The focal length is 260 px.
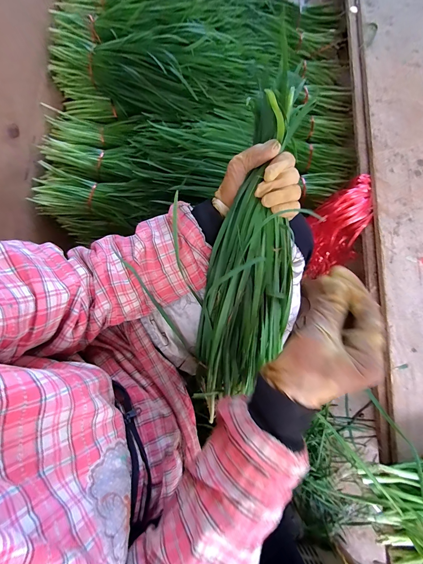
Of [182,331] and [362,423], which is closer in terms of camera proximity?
[182,331]

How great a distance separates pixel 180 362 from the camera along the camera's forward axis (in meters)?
0.385

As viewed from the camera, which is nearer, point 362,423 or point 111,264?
point 111,264

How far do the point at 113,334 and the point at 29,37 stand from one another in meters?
0.727

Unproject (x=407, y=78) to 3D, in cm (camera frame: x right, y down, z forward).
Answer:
(36.3, -37.5, 48.6)

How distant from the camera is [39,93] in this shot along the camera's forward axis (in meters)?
0.616

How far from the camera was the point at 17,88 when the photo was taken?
1.825 ft

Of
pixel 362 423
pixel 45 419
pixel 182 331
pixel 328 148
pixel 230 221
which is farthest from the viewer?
pixel 362 423

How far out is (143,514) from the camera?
0.918 ft

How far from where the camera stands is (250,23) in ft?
2.125

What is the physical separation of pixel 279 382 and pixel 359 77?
0.595m

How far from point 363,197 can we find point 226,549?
486mm

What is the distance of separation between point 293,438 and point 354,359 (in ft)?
0.265

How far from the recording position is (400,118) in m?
0.469

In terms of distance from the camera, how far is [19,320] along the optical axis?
214mm

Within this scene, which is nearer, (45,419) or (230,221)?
(45,419)

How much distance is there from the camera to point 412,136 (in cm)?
46.0

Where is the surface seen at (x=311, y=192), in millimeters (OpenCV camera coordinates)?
(224, -201, 592)

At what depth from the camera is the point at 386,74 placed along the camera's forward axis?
0.486 meters

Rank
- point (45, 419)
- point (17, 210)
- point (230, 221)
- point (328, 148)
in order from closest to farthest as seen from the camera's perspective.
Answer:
point (45, 419) → point (230, 221) → point (17, 210) → point (328, 148)

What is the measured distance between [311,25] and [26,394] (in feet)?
3.447

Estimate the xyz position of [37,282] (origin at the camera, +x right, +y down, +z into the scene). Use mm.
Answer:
(-157, 1, 238)

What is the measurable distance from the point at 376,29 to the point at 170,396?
0.753 metres
